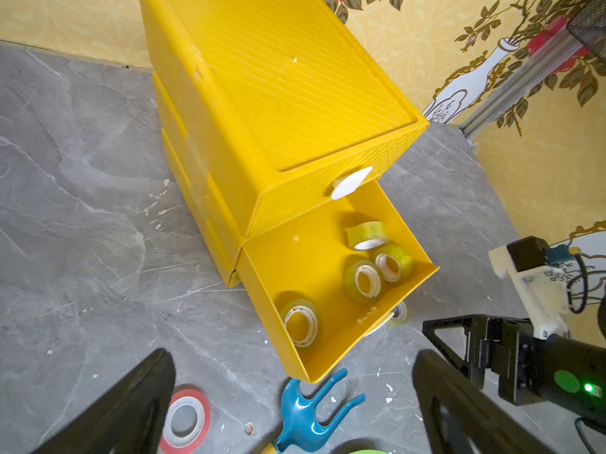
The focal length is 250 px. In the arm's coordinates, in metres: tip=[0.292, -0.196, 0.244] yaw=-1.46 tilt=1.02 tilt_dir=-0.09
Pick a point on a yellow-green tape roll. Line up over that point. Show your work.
Yellow-green tape roll: at (368, 235)
Where the gripper would land: (226, 371)
Offset right in the image: about 0.138 m
Offset up in the image: about 0.132 m
Image right, in the arm's axes = (cos(yaw), sin(yaw)) = (cos(-1.46), sin(-1.46)) = (0.111, -0.994)
Image up, in the arm's axes = (-sin(yaw), cos(yaw)) = (0.994, 0.111)
Move = offset right * image right + offset up * image up = 0.138 * (0.111, -0.994) + 0.132 * (0.994, 0.111) = (0.147, -0.123) m
Target = tip + move = (0.292, -0.196) + (0.147, -0.123) = (0.439, -0.319) m
Length of the move = sqrt(0.147^2 + (-0.123)^2) = 0.192 m
Already lined up (within 0.02 m)? 0.192 >= 0.02, so no
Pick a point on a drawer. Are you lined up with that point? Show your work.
Drawer: at (292, 262)
Where the gripper would land: (226, 371)
Offset right in the image: about 0.056 m
Offset up in the image: about 0.103 m
Image right, in the arm's axes = (cos(yaw), sin(yaw)) = (cos(-1.46), sin(-1.46)) = (0.111, -0.994)
Image up, in the arm's axes = (-sin(yaw), cos(yaw)) = (0.994, 0.111)
Move = offset right * image right + offset up * image up = 0.056 * (0.111, -0.994) + 0.103 * (0.994, 0.111) = (0.109, -0.044) m
Target = tip + move = (0.292, -0.196) + (0.109, -0.044) = (0.401, -0.240) m
Length of the move = sqrt(0.109^2 + (-0.044)^2) = 0.118 m
Lined up (within 0.02 m)? 0.118 >= 0.02, so no
